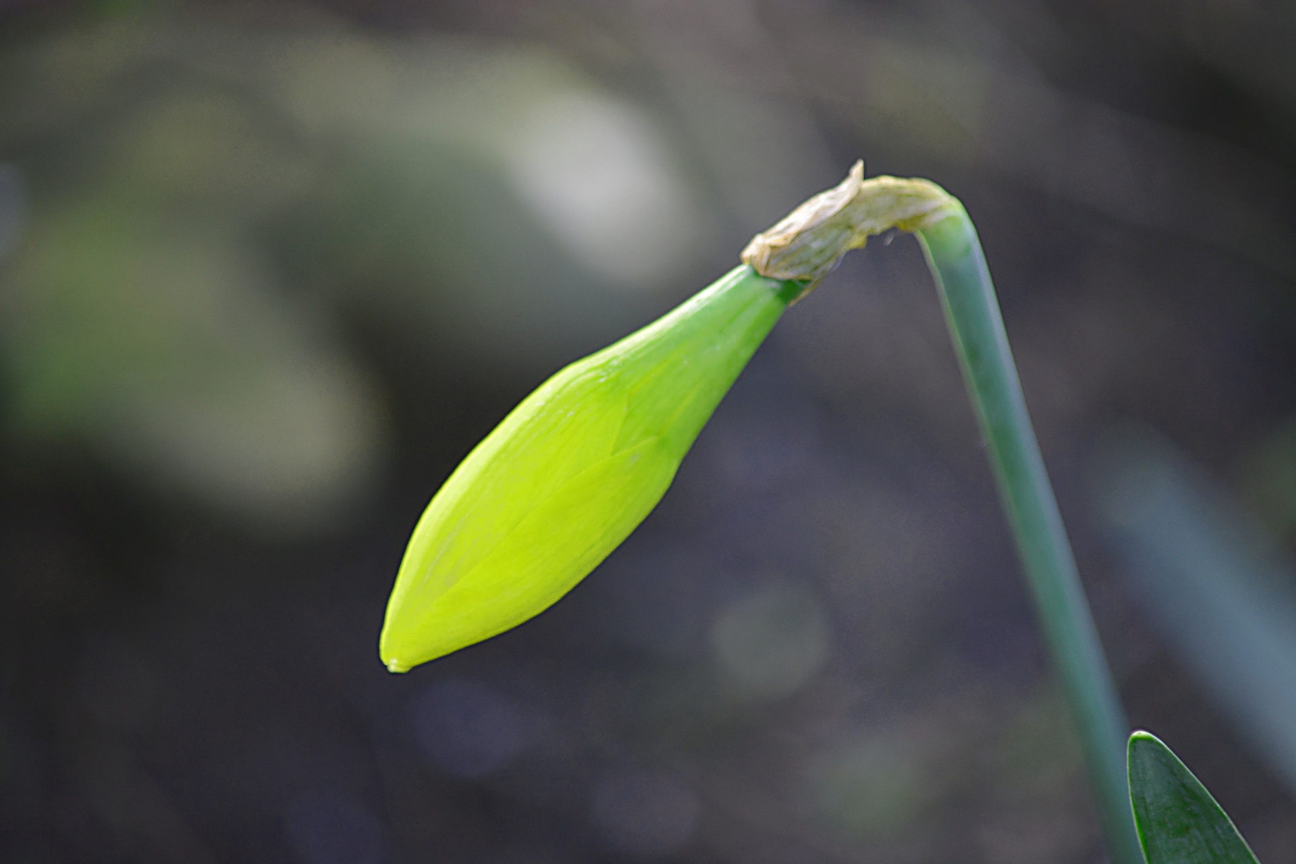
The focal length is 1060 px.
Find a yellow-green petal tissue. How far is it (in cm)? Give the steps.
Position in the image: (570, 470)
Edge pixels: (384, 657), (777, 280)
Size in pixels = sqrt((777 - 384)^2 + (657 - 280)^2) = 545 px
True size: about 4.8 cm
Depth = focal length * true size / size in pixels = 1060 * 4.8 / 545 = 9.3 cm
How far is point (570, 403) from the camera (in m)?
0.095
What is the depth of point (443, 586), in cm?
9.0
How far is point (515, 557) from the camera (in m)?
0.091
